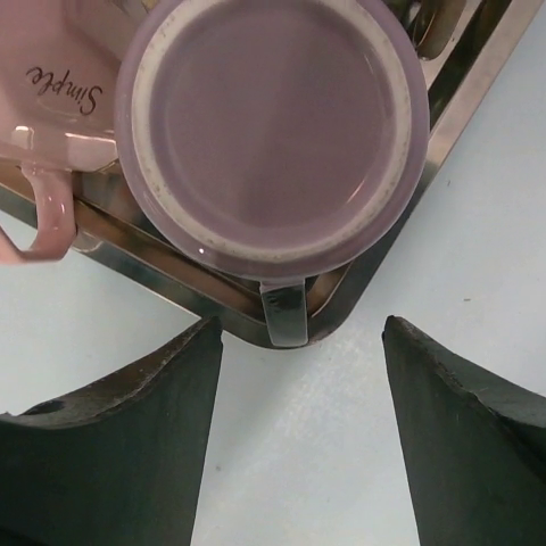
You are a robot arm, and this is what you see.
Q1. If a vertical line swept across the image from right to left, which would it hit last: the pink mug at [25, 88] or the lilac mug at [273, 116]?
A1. The pink mug.

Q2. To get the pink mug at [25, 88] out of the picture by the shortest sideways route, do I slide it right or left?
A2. Left.

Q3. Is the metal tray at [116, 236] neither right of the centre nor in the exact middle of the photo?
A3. Yes.

